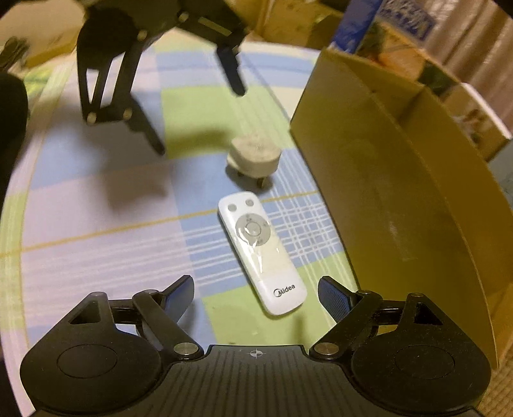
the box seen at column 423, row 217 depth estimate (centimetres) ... 12.5
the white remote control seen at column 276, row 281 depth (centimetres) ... 18.6
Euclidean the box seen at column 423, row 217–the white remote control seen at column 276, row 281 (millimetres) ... 119
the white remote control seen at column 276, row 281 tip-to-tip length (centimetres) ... 11.1
